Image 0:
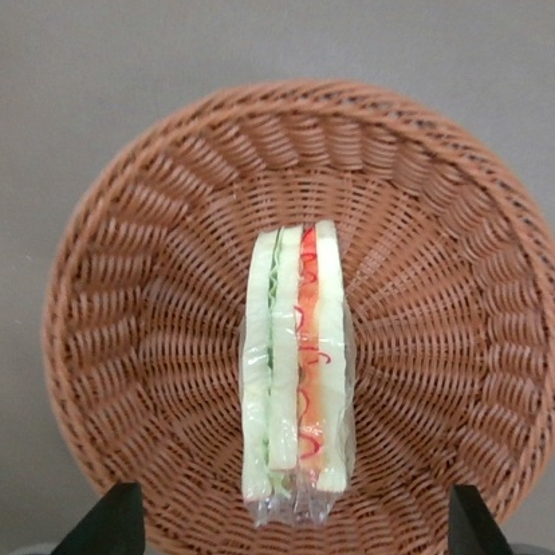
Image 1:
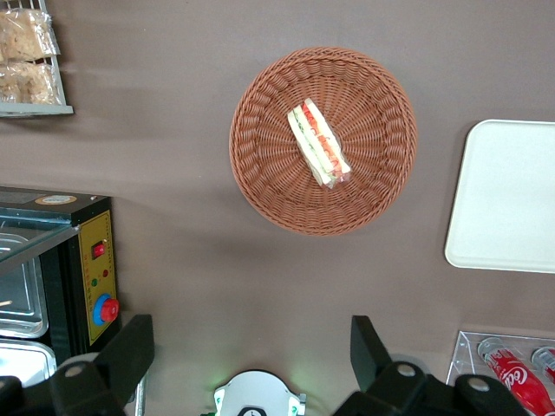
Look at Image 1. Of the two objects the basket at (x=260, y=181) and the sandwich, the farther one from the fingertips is the basket.
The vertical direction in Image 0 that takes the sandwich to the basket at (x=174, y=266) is up.
